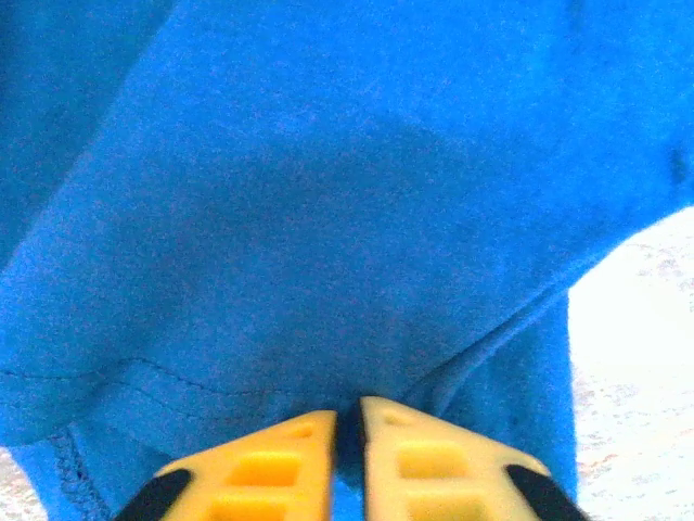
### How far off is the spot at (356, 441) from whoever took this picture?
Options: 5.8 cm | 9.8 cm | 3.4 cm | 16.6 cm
9.8 cm

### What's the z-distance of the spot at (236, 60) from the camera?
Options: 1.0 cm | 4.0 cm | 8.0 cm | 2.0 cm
8.0 cm

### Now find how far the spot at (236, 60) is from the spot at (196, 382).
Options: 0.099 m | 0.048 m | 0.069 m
0.069 m

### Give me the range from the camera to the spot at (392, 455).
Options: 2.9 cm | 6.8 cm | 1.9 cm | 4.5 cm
6.8 cm

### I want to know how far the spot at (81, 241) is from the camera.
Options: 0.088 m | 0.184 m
0.088 m

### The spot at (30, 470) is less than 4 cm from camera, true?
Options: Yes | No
No

